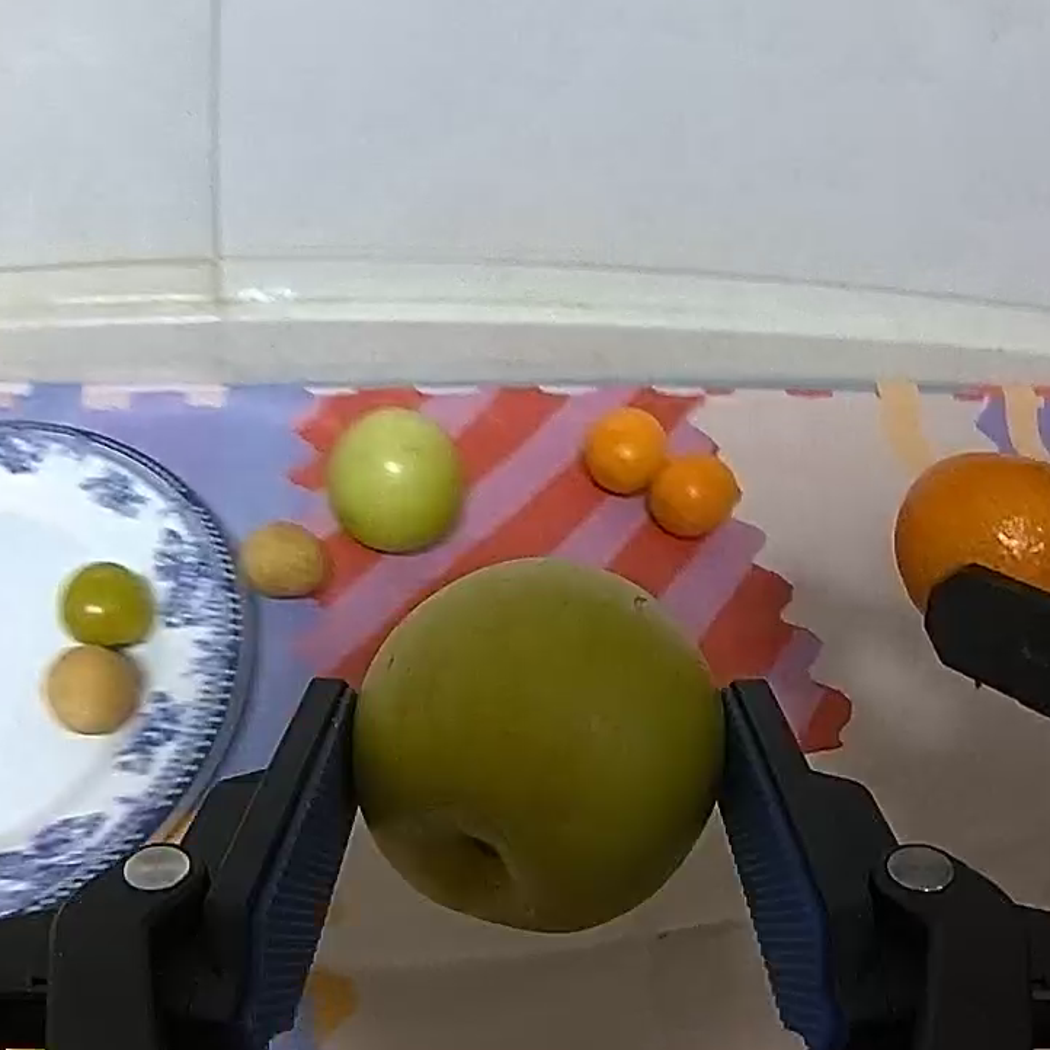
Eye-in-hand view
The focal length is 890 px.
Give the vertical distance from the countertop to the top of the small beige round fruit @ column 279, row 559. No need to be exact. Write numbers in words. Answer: two centimetres
